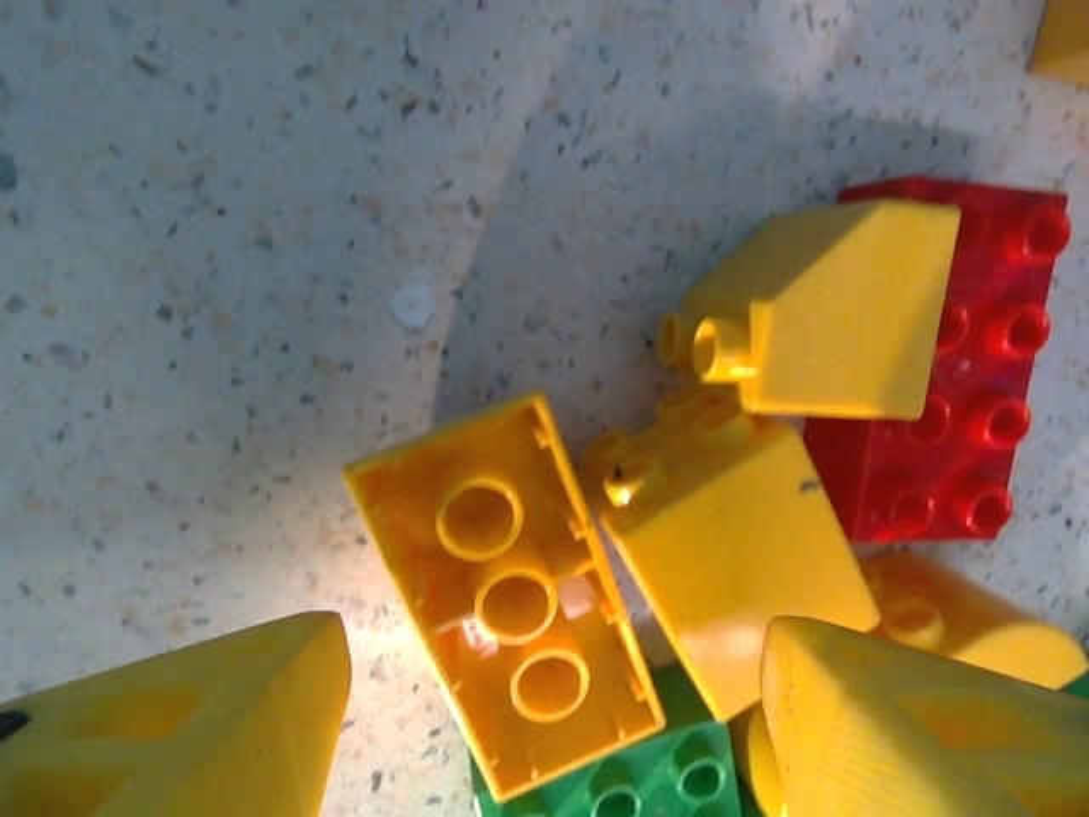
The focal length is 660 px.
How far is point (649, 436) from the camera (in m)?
0.116
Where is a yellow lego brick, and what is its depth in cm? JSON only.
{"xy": [819, 315], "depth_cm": 9.5}
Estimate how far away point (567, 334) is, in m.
0.120
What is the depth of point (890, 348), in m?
0.097
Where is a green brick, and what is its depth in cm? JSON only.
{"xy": [678, 773], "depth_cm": 11.6}
